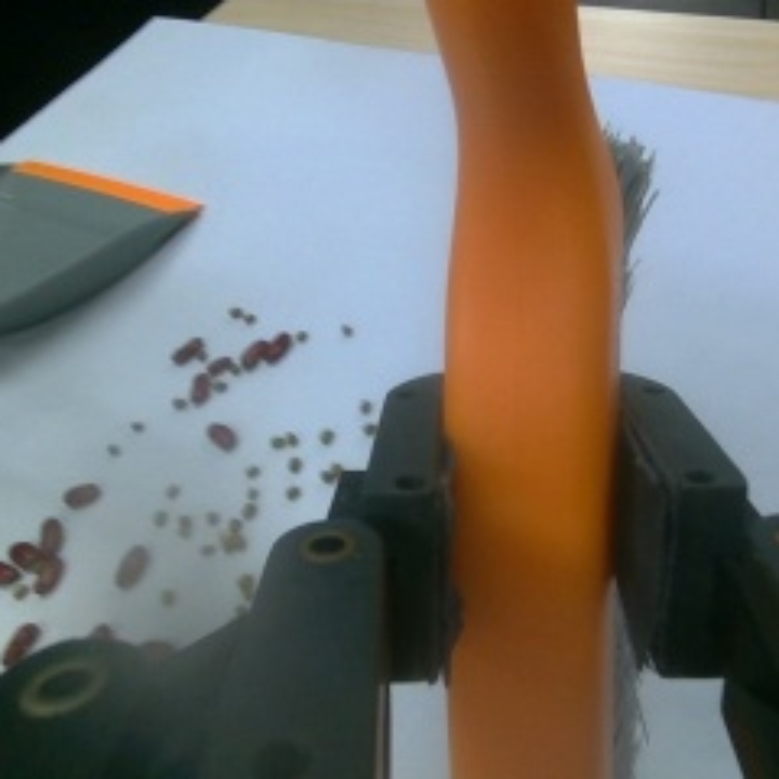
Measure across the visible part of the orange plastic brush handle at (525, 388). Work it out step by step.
Actual size: about 2.1 cm
Endpoints: (446, 391), (615, 386)
Size in pixels = sqrt((615 - 446)^2 + (391 - 386)^2) = 169 px
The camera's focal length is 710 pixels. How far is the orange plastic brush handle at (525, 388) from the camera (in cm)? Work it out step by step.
Depth = focal length * actual size / size in pixels = 710 * 2.1 / 169 = 8.8 cm
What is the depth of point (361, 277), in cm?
33.3
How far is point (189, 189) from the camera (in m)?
0.413
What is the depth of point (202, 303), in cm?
35.0
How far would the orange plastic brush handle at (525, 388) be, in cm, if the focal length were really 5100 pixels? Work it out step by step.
Depth = focal length * actual size / size in pixels = 5100 * 2.1 / 169 = 63.4 cm
